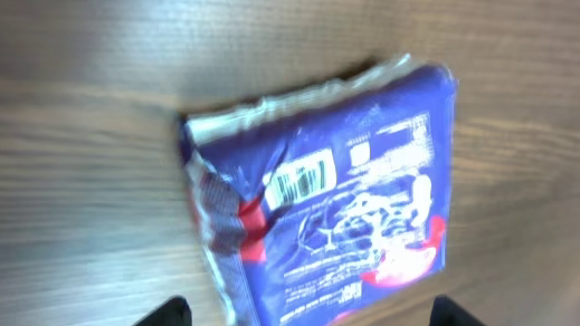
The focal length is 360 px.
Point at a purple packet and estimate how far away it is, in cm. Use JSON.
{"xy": [317, 164], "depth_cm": 15.0}
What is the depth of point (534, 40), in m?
0.263
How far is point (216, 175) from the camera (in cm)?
14.3
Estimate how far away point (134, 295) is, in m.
0.198
